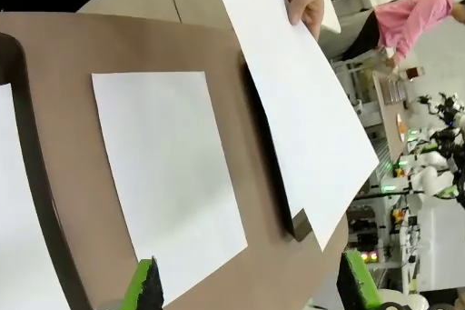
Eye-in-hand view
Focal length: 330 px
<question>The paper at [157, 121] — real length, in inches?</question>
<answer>11.6 in end to end.</answer>
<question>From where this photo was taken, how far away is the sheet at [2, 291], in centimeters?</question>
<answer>It's about 22.9 cm away.</answer>
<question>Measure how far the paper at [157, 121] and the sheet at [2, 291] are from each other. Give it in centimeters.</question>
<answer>Roughly 28.3 cm in a straight line.</answer>
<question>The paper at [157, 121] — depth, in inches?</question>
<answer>Around 16.8 in.</answer>
